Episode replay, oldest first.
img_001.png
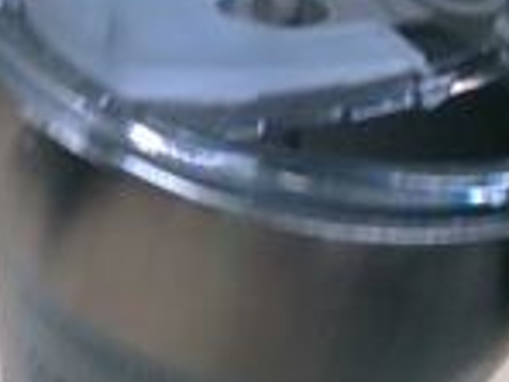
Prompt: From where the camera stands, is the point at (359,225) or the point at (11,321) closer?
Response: the point at (359,225)

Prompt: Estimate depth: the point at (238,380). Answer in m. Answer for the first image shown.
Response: 0.082 metres

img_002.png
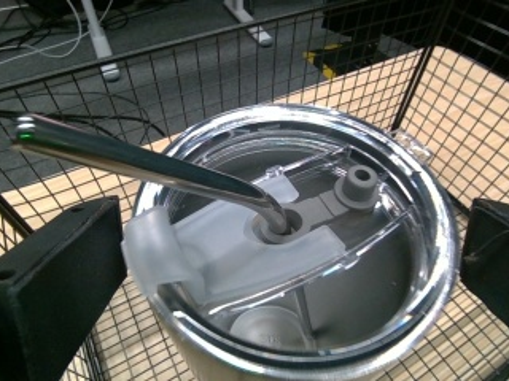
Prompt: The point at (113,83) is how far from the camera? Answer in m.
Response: 1.536 metres

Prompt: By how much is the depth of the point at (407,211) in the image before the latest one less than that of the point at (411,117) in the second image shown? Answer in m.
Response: 0.319 metres

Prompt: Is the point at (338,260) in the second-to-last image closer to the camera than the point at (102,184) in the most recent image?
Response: yes

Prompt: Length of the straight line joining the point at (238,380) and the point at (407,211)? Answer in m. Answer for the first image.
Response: 0.027 metres

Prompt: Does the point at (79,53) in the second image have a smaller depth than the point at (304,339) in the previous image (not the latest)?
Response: no

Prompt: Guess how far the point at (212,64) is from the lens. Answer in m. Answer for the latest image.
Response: 1.566 metres

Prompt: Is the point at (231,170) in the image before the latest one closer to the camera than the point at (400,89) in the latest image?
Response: yes

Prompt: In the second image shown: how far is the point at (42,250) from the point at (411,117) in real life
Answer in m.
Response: 0.403 metres

